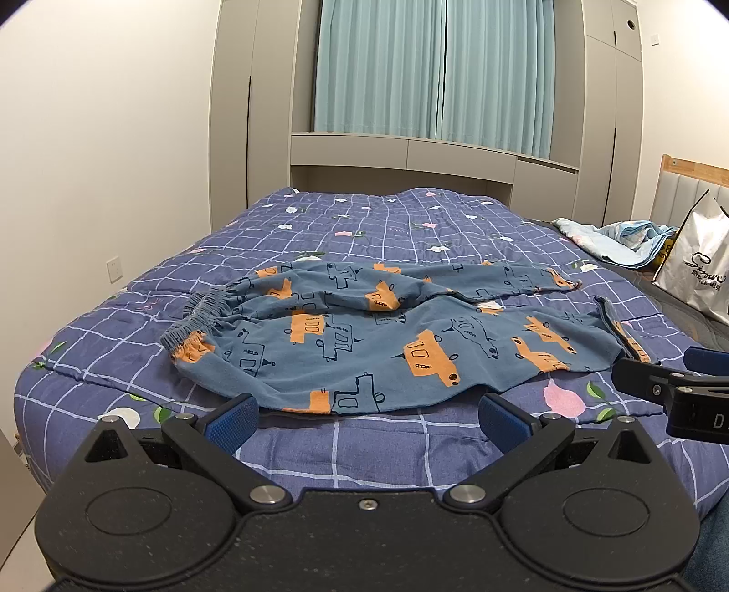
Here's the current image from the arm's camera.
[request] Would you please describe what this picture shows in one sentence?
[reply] A patterned blue garment with orange and outlined animal shapes lies on a purple checked quilt on a bed, with light blue curtains and tall cabinets behind it, a white bag at the right, and dark gripper jaws in the foreground.
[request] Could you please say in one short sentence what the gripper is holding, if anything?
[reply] The gripper doesn't appear to be holding anything.
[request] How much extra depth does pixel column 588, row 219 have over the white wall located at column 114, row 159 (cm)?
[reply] 86.8 centimeters.
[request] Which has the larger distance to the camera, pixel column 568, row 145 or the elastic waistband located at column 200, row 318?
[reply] My answer is pixel column 568, row 145.
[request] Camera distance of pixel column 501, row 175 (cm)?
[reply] Estimated at 186.6 centimeters.
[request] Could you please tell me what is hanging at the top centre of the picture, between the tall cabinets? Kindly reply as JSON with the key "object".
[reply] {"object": "light blue curtains"}
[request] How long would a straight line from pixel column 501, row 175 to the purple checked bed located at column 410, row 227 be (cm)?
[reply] Just about 131.5 centimeters.
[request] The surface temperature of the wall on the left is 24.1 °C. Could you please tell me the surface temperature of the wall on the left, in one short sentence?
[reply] The wall on the left has a surface temperature of 24.1 °C.
